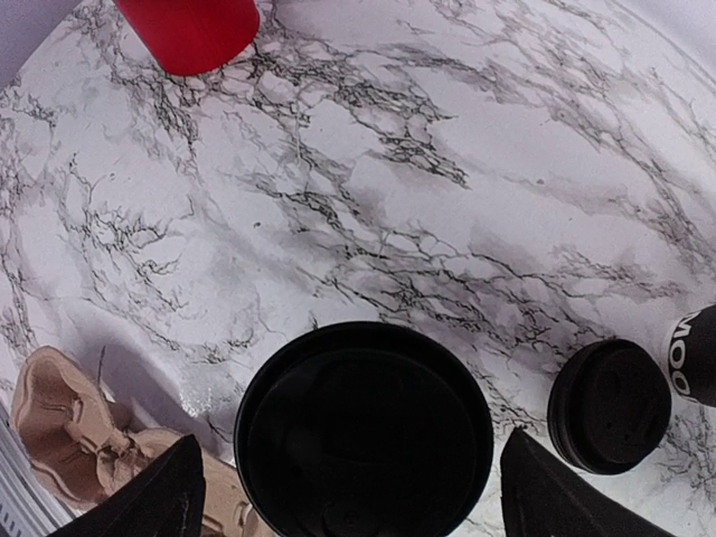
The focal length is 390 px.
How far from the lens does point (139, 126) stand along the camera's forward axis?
28.4 centimetres

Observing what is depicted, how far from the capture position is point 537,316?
0.748ft

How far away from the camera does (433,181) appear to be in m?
0.253

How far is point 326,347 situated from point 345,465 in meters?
0.039

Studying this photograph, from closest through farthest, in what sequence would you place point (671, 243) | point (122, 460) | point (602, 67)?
point (122, 460) < point (671, 243) < point (602, 67)

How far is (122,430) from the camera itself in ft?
0.616

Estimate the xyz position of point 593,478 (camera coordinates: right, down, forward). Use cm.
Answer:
(16.8, 14.6, 20.0)

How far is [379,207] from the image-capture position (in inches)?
9.89

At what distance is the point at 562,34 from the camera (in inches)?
10.93

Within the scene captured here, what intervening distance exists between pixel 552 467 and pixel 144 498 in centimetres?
8.8

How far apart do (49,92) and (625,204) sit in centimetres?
57.1

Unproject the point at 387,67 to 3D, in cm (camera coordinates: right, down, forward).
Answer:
(3.1, -15.6, 27.7)

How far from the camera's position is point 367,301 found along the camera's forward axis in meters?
0.238

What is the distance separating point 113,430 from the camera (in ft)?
0.615

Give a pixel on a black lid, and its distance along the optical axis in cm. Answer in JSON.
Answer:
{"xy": [363, 432], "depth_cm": 10.9}

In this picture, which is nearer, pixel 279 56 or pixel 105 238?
pixel 105 238

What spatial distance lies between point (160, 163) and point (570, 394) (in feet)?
1.083

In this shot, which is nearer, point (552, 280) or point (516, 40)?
point (552, 280)
